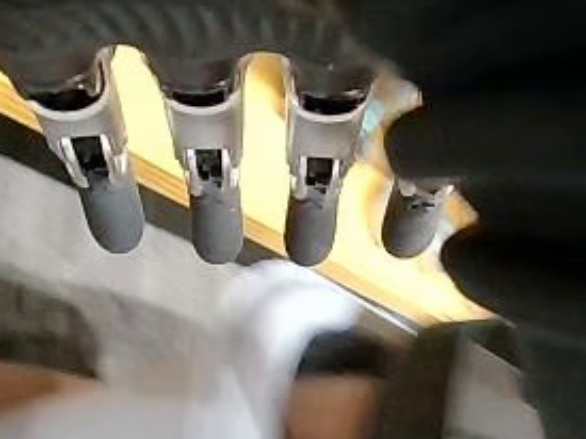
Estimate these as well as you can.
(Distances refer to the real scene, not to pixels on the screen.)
Input: I'd like to know the distance between the point at (348, 133) and the point at (26, 241). Round it.
Output: 25 inches
Input: Find the difference in distance from the camera, the point at (56, 290) versus the point at (114, 239). Round it.
Output: 21 inches
Input: Please tell me the depth of the point at (348, 133) as seen from the camera. Round it.
Output: 6 inches
Input: Estimate depth: the point at (50, 231). Round it.
Output: 28 inches
Input: hey which is further back, the point at (26, 241) or the point at (339, 158)
Output: the point at (26, 241)
